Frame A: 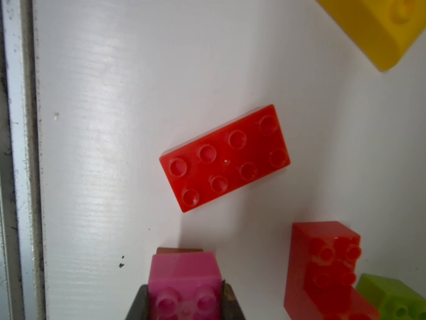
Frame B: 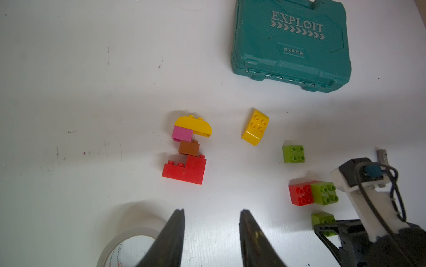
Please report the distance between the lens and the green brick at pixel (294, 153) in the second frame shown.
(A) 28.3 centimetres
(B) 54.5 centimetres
(A)
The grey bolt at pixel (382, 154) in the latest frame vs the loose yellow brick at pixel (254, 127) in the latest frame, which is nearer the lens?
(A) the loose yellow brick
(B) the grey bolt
(A)
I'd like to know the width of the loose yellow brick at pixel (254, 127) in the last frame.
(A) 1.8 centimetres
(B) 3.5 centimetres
(B)
